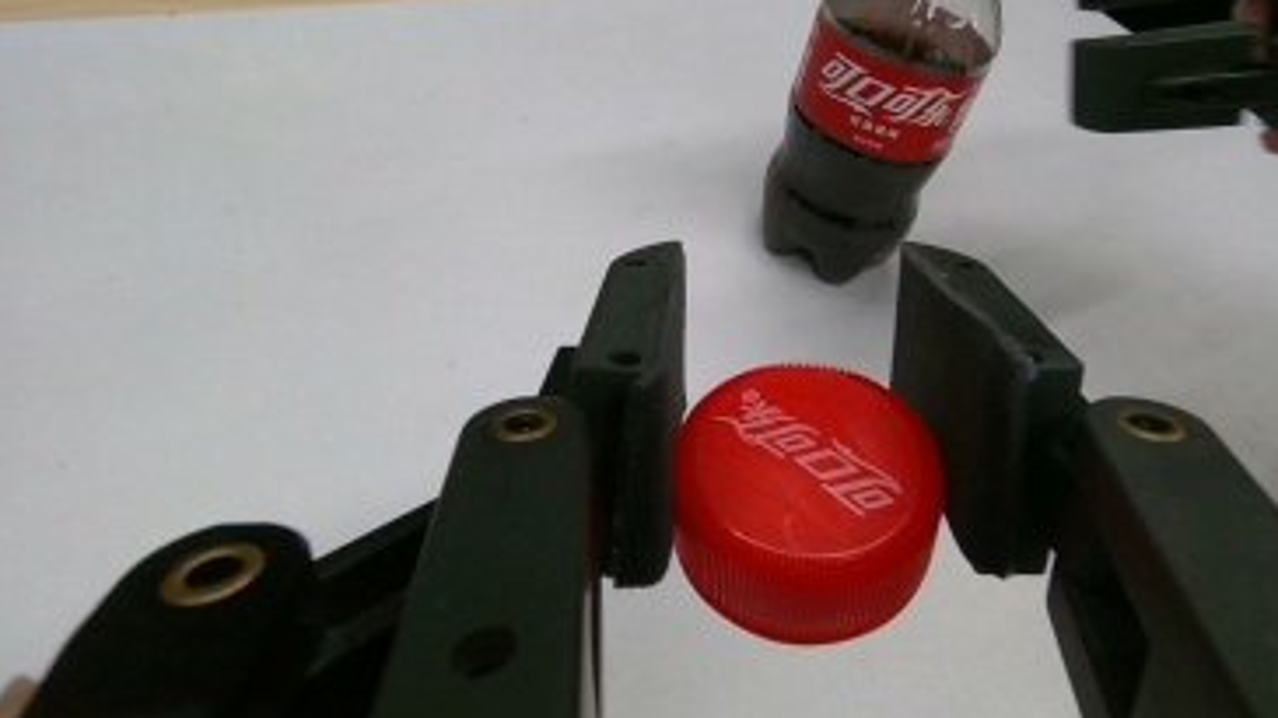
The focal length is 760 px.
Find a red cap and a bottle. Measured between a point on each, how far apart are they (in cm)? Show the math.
Red cap: at (807, 460), depth ≈ 8.4 cm
Bottle: at (905, 29), depth ≈ 23.3 cm
Gap across the image ≈ 11.0 cm
Depth gap = 23.3 − 8.4 = 14.9 cm
Total distance = √(gap across the image² + depth gap²) = √(11.0² + 14.9²) = 18.5 cm
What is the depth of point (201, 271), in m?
0.245
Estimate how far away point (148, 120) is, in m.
0.285
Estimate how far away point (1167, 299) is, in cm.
35.3
